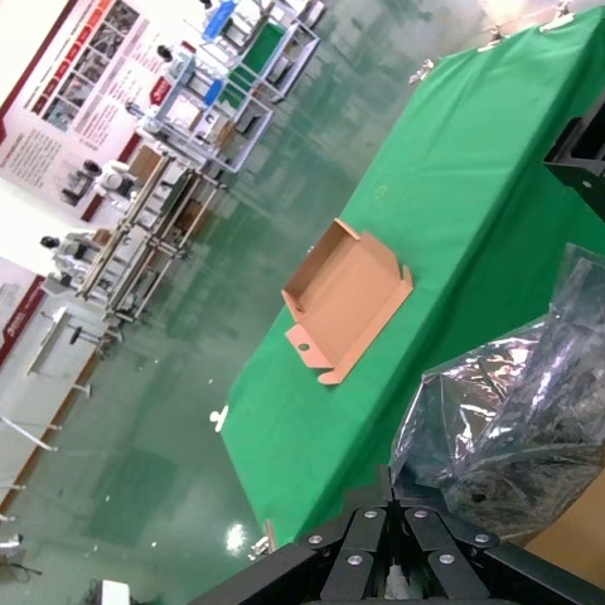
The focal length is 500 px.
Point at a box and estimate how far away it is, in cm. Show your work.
Location: (351, 286)
Endpoints: (297, 353), (382, 243)
Span in the image = sqrt((382 - 297)^2 + (353 - 243)^2) = 139 px
Real span: about 30.0 cm
Distance = focal length * real span / span in the image = 500 * 30.0 / 139 = 107.9 cm
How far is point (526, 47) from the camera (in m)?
1.045
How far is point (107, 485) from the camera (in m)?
4.630
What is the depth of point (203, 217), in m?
7.030
